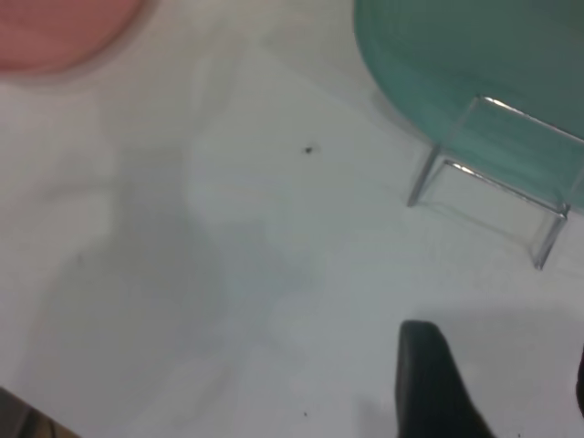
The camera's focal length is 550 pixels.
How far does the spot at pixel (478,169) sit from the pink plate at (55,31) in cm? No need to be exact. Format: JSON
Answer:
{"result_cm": 33}
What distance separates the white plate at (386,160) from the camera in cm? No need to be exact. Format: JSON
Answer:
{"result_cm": null}
